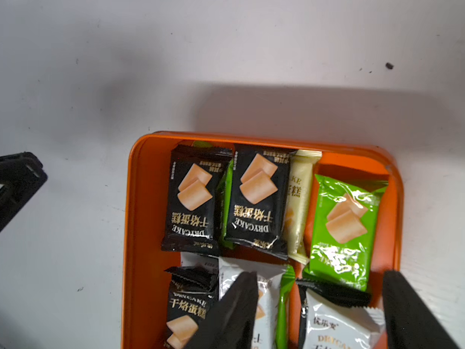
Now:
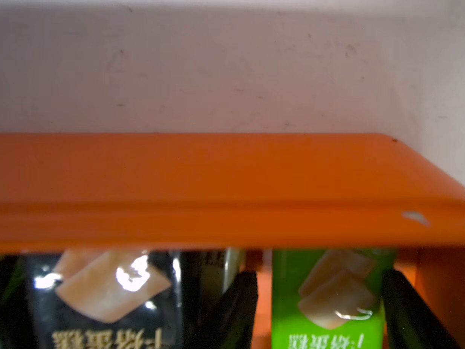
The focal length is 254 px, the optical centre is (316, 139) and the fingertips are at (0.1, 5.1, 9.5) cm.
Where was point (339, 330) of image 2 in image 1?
[345, 245]
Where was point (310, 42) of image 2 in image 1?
[357, 103]
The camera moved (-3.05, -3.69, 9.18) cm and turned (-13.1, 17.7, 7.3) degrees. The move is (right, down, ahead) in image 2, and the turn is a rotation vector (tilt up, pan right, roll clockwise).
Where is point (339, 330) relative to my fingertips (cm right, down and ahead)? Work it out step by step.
Match in image 1: (345, 245)
Lens distortion: small
With the camera's turn undone = (345, 245) rotated by (13.1, -17.7, -7.3) degrees = (275, 183)
Parallax in y = 183 - 330 = -147 px
Pixels from centre = 183 - 139 = 44 px
Depth = (focal length * move down - pixels from centre * move ahead) / parallax = (254 * (-3.69) - 44 * 9.18) / (-147) = (-937.26 - 403.92) / (-147) = -1341.18 / (-147) = 9.1 cm
Right of the camera ≈ 0.8 cm
Down from the camera ≈ 6.4 cm
Offset = (right, down, depth) - fingertips = (0.8, 6.4, 9.1) - (0.1, 5.1, 9.5) = (0.7, 1.3, -0.4) cm
Between the fingers? maybe
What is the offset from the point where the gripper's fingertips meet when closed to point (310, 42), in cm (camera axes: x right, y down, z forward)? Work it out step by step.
Match in image 1: (357, 103)
Lens distortion: small
With the camera's turn undone = (357, 103) rotated by (13.1, -17.7, -7.3) degrees = (269, 40)
Parallax in x = 269 - 310 = -41 px
Pixels from centre = 269 - 316 = -47 px
Depth = (focal length * move right - pixels from centre * move ahead) / parallax = (254 * (-3.05) - (-47) * 9.18) / (-41) = (-774.7 - (-431.46)) / (-41) = -343.24 / (-41) = 8.4 cm
Right of the camera ≈ -0.2 cm
Down from the camera ≈ -3.0 cm
Offset = (right, down, depth) - fingertips = (-0.2, -3.0, 8.4) - (0.1, 5.1, 9.5) = (-0.3, -8.1, -1.1) cm
Between the fingers? no
